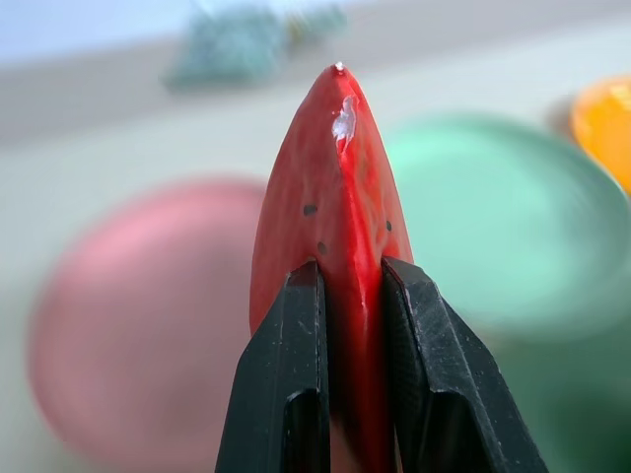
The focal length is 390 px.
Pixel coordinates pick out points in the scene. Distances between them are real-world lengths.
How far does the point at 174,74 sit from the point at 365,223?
468 millimetres

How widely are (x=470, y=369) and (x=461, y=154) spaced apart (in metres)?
0.31

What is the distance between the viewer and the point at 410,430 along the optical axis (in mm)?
64

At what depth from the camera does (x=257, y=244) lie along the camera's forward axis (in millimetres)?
130

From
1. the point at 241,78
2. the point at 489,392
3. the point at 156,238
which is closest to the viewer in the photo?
the point at 489,392

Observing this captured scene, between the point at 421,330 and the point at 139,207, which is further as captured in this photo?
the point at 139,207

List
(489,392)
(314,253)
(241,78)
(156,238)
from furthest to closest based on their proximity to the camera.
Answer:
(241,78) > (156,238) > (314,253) > (489,392)

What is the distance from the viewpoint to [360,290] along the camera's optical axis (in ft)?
0.24

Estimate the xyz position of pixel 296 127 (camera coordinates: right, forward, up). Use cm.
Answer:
(-0.5, 10.8, 3.1)

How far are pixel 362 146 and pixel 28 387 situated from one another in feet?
0.84

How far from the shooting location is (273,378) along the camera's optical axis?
60mm

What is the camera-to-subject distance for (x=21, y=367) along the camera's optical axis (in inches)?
9.37

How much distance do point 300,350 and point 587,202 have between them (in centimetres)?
30.5

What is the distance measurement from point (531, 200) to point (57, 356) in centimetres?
34.8

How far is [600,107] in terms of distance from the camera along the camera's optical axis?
36.0cm

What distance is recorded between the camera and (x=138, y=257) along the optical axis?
28.6cm

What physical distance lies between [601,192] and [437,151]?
129mm

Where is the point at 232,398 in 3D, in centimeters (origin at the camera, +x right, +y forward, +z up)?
(-1.3, 6.0, -2.5)

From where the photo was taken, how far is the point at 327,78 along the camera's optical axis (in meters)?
0.10

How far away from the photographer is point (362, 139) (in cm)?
9.0

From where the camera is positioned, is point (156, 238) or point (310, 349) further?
point (156, 238)

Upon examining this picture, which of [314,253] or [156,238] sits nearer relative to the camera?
[314,253]

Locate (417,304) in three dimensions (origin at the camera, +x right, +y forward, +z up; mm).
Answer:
(18, 69, -12)
